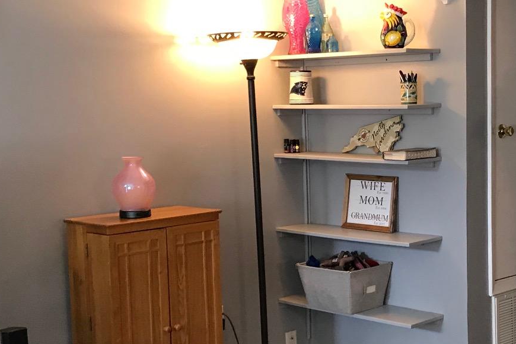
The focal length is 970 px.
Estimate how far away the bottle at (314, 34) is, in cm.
472.3
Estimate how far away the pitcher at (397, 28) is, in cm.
441.5
